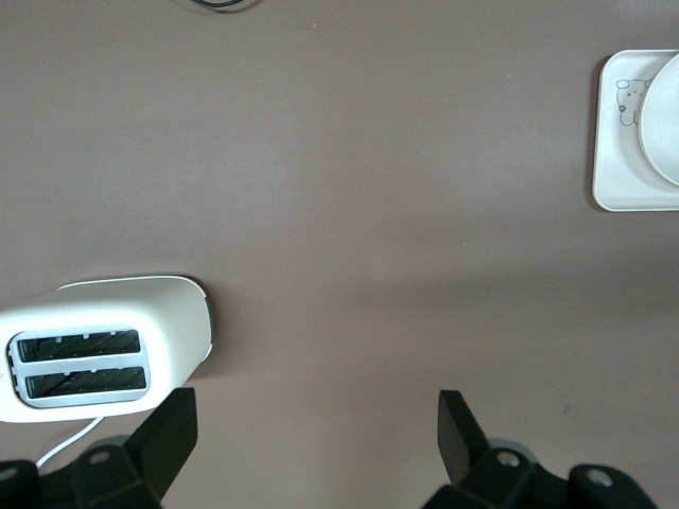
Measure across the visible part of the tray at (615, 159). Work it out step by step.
Physical size ≈ 22.2 cm
Edges: (636, 50), (636, 210)
Size in the image = 210 − 50 = 160 px
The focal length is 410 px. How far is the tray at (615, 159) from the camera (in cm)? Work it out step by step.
Distance = focal length × physical size / size in the image = 410 × 22.2 / 160 = 56.9 cm
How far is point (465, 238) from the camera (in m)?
0.60
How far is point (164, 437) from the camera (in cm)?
12.4
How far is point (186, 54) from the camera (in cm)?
54.6
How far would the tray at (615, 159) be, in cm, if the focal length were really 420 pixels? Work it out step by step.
Distance = focal length × physical size / size in the image = 420 × 22.2 / 160 = 58.3 cm
